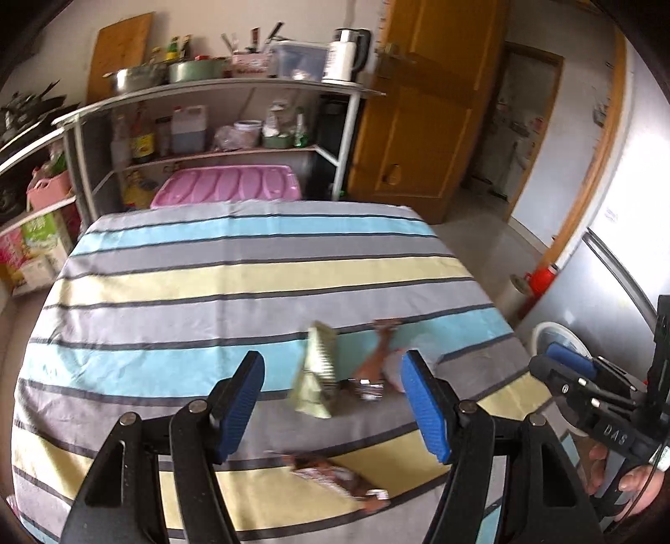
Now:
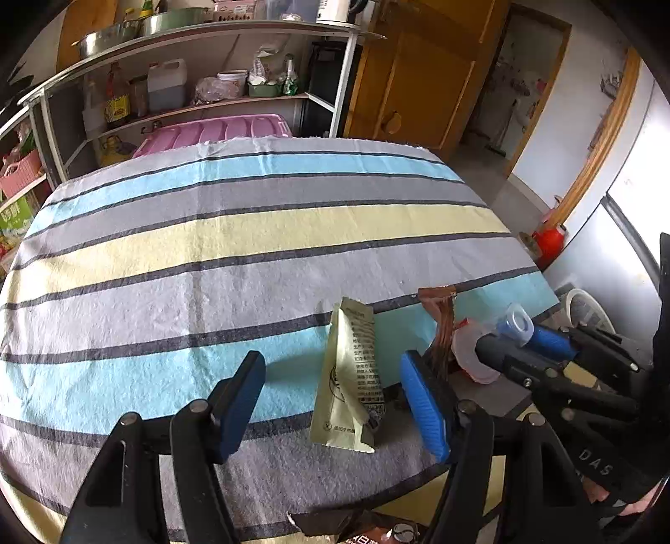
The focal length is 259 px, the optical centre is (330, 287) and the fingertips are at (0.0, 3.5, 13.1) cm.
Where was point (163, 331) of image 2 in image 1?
[200, 335]
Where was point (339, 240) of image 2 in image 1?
[322, 285]
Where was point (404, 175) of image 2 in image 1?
[381, 234]
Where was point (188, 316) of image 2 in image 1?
[218, 327]
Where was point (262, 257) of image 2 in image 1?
[267, 294]
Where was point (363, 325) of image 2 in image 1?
[327, 340]
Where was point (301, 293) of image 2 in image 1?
[291, 319]
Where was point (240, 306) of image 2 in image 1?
[251, 324]
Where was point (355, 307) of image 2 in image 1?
[324, 329]
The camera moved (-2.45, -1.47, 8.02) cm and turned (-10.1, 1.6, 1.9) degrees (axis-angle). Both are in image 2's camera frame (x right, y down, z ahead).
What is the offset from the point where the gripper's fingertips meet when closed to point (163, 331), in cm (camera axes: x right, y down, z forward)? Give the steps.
Match in image 1: (200, 335)
Lens distortion: significant, but it mostly cancels in the depth
Corrected for the turn = (200, 335) rotated by (10.1, -1.6, -1.9) degrees = (194, 294)
Shift in y = 294 - 331 = -37 px
Pixels from centre = 294 - 287 = 7 px
Depth = (focal length · move down - pixels from centre · move ahead) / shift = (259 · (-1.47) - 7 · 8.02) / (-37) = (-380.73 - 56.14) / (-37) = -436.87 / (-37) = 11.8 cm
Right of the camera ≈ -9.1 cm
Down from the camera ≈ 2.4 cm
Offset = (right, down, depth) - fingertips = (-9.1, 2.4, 11.8) - (0.0, 3.5, 13.1) = (-9.1, -1.1, -1.3) cm
Between the fingers? no
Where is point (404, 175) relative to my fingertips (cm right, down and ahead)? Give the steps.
Match in image 1: (381, 234)
Lens distortion: too large to triangulate
Depth ≈ 27.1 cm
Right of the camera ≈ 8.5 cm
Down from the camera ≈ -13.0 cm
Offset = (right, down, depth) - fingertips = (8.5, -13.0, 27.1) - (0.0, 3.5, 13.1) = (8.5, -16.5, 14.0) cm
Between the fingers? no
